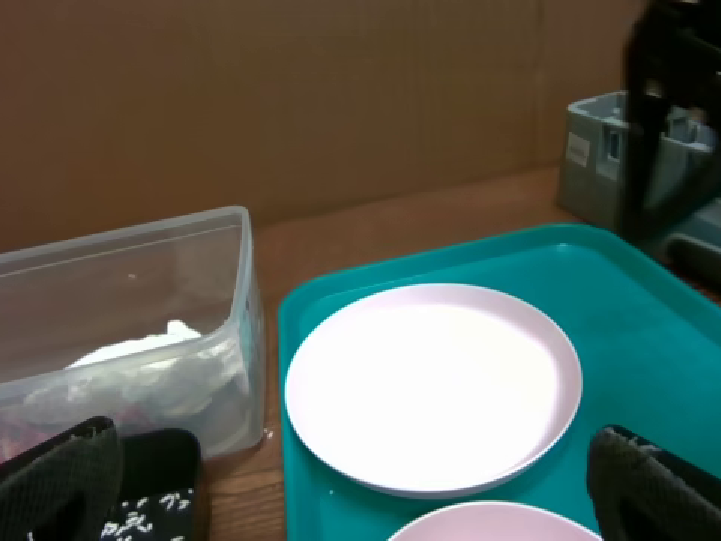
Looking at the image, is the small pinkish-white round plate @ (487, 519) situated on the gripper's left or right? right
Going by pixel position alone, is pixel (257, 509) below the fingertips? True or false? True
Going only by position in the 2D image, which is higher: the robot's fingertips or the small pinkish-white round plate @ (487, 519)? The robot's fingertips
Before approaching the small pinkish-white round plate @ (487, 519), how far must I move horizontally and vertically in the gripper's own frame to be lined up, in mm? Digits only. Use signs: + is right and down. [54, 107]
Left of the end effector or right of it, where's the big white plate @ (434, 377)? right
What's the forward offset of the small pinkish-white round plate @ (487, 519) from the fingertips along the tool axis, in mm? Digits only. 64
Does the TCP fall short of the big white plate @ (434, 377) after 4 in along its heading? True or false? True
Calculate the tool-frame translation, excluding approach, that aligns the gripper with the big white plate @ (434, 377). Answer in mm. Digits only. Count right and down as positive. [53, 138]
